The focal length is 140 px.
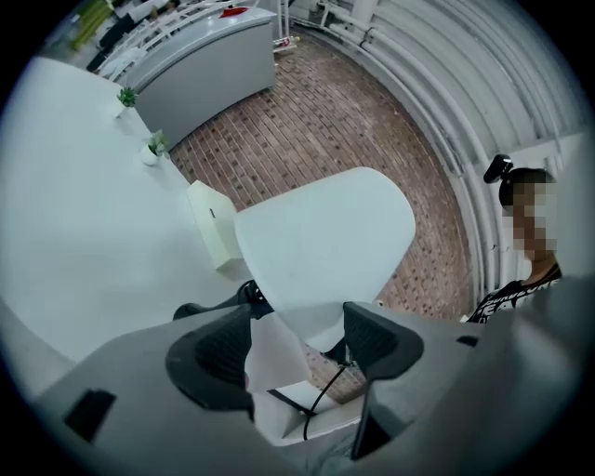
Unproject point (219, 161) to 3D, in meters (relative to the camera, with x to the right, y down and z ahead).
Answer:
(-0.552, -0.528, 0.834)

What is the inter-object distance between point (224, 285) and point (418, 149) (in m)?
1.708

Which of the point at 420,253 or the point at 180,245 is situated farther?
the point at 420,253

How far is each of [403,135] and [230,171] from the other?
1474 mm

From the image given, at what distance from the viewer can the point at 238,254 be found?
0.416m

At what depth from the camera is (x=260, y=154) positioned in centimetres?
85.0

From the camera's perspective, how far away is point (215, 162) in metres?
0.832

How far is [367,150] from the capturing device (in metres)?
0.895

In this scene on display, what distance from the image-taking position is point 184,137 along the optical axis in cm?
73.8

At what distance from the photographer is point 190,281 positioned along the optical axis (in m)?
0.252

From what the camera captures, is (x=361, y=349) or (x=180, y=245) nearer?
(x=361, y=349)

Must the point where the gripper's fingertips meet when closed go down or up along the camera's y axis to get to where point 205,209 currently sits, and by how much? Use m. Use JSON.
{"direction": "up", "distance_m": 0.139}

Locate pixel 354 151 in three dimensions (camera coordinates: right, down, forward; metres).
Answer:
(0.402, -0.625, 0.889)

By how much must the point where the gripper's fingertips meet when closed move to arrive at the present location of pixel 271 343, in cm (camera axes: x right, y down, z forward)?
(-10.4, 30.9, 29.5)

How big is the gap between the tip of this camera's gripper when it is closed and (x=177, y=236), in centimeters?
35.1

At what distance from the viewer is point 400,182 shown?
92.4 cm

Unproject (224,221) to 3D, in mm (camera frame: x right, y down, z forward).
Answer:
(-256, -52, 448)

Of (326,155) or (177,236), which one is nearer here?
(177,236)

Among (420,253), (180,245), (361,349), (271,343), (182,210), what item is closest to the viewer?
(361,349)

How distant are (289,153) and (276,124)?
27.4 cm

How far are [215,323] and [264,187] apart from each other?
2.958 feet

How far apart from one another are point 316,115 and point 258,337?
134.3 cm

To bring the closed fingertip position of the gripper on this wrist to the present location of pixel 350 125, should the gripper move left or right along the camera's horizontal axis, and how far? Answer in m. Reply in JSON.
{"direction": "right", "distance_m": 0.391}

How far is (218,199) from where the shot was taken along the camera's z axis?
49.8cm

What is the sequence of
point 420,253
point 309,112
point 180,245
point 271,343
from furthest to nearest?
point 420,253 → point 309,112 → point 271,343 → point 180,245

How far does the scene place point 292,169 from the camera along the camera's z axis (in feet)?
2.847

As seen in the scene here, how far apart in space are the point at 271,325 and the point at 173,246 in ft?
1.399
